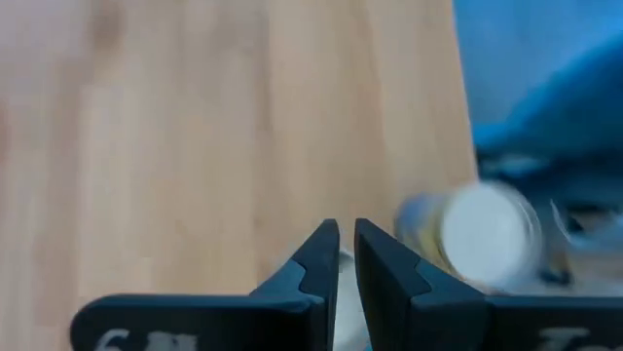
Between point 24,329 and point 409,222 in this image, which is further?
point 24,329

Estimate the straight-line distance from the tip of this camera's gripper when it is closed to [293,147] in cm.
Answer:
19.6

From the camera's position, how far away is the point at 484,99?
4.276 ft

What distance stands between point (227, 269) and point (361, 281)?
1.213 ft

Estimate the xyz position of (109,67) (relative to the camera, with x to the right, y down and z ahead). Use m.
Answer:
(-0.294, -0.159, 0.447)

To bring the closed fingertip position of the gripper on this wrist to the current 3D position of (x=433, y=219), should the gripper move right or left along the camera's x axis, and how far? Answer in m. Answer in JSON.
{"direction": "right", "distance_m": 0.072}

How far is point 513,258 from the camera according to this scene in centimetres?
19.8

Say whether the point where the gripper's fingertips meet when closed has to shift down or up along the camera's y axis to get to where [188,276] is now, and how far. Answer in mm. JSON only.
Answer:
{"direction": "down", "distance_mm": 112}

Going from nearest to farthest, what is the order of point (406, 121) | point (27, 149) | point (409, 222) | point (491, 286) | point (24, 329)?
point (491, 286) < point (409, 222) < point (406, 121) < point (24, 329) < point (27, 149)

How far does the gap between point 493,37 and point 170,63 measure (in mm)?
1413

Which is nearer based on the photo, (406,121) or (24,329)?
(406,121)

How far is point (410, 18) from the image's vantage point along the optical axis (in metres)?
0.322

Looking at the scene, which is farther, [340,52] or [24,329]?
[24,329]

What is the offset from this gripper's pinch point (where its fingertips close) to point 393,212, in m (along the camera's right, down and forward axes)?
(0.064, 0.012, 0.185)

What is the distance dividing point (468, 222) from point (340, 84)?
17.7 cm

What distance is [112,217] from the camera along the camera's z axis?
0.422m

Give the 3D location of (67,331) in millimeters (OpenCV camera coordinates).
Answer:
(-319, 196, 402)

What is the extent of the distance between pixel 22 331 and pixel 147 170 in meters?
0.253

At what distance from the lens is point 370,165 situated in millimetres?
299

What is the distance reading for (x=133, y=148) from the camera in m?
0.435

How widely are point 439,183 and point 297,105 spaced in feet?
0.510

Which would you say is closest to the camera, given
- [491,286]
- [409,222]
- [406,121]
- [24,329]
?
[491,286]

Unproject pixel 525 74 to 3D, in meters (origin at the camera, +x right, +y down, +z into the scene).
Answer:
(0.901, -0.444, 1.333)

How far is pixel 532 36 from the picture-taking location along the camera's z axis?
1368 mm

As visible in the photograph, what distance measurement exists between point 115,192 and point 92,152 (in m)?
0.065

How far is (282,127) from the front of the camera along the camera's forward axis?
0.982 feet

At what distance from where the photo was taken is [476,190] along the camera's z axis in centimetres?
20.9
